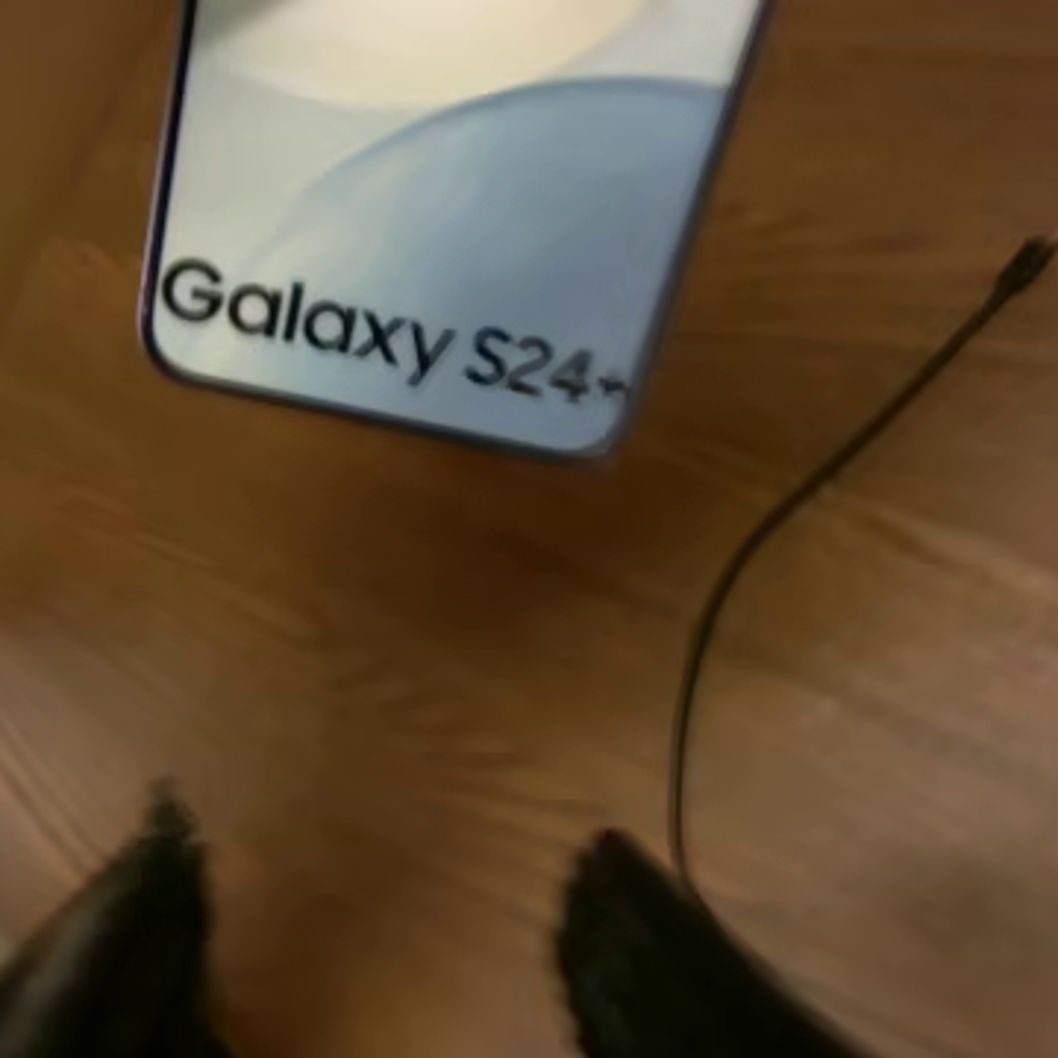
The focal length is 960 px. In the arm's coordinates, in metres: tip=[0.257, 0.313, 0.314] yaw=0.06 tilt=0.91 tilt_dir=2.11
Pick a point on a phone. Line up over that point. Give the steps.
Phone: pixel (439, 157)
Where the gripper would land: (849, 872)
Error right in the image ≈ 0.003 m
Error up in the image ≈ 0.086 m
Image right, in the arm's axes = (cos(yaw), sin(yaw)) = (cos(0.06), sin(0.06)) = (0.998, 0.060)
Image up, in the arm's axes = (-sin(yaw), cos(yaw)) = (-0.060, 0.998)
Move = error right × image right + error up × image up = 0.003 × (0.998, 0.060) + 0.086 × (-0.060, 0.998) = (-0.002, 0.086) m
Goal = tip + move = (0.257, 0.313) + (-0.002, 0.086) = (0.255, 0.399) m
Length of the move = √((-0.002)² + 0.086²) = 0.086 m
Lined up to begin with (within 0.02 m)? 0.086 ≥ 0.02, so no
